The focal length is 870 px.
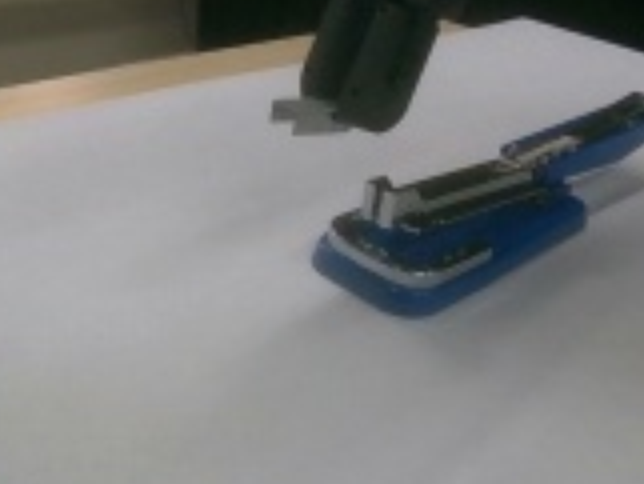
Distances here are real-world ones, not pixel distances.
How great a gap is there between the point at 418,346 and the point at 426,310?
1.9cm

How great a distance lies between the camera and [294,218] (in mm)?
381

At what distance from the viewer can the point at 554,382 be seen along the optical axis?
0.29 metres

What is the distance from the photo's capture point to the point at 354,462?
0.25m

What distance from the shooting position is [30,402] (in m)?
0.26

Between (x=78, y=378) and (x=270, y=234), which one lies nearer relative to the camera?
(x=78, y=378)

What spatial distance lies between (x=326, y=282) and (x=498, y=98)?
0.27m

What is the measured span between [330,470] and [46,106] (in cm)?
29.7

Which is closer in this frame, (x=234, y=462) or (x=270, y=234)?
(x=234, y=462)

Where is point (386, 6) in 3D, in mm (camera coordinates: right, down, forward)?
(20, -76, 281)

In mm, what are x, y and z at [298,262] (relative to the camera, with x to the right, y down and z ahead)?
(-10, 8, 346)

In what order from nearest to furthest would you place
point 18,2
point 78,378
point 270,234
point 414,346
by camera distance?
point 78,378 → point 414,346 → point 270,234 → point 18,2

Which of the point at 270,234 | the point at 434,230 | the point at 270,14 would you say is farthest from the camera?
the point at 270,14

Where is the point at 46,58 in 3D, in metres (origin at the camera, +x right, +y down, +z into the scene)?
(-0.507, -0.337, 1.569)

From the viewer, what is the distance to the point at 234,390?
271 millimetres

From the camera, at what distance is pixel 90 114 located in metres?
0.46

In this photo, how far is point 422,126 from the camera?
0.50 m

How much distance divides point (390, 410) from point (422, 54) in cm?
11.4

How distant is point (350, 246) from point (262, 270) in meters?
0.04

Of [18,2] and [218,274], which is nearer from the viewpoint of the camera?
[218,274]

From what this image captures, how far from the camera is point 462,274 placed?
330 mm

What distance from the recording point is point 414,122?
0.50 meters

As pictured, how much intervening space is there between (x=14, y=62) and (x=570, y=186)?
1312 mm
